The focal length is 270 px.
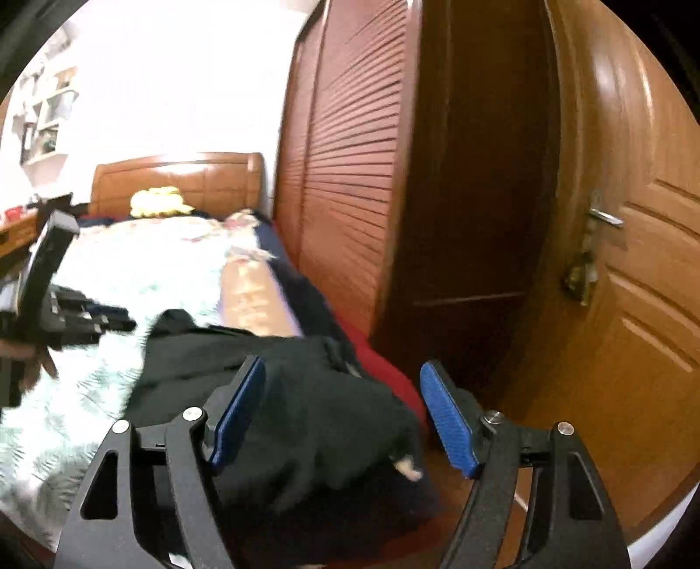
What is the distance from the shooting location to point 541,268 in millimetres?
605

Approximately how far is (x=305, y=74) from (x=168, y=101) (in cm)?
125.6

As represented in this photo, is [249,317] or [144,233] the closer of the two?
[249,317]

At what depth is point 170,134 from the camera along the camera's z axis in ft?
4.89

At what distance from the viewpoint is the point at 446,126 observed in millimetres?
369

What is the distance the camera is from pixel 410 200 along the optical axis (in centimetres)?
40.6

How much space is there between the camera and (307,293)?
2.100ft

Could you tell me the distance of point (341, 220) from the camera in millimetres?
669

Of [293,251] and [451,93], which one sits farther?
[293,251]

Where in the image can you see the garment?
(306, 419)

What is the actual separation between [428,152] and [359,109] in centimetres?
28.0

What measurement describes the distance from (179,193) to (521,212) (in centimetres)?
200.2

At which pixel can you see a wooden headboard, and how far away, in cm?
(175, 179), 156.9 cm

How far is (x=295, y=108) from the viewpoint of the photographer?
121.0 cm

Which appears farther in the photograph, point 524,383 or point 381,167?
point 524,383

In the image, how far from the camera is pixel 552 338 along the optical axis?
57.5 cm

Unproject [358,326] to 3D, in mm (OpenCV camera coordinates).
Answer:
(35, 78, 588)

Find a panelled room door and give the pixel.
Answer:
(647, 280)

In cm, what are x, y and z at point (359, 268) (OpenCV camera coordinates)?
(3.8, -5.0, 59.2)

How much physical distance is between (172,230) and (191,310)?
3.526 ft

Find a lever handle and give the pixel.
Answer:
(605, 216)
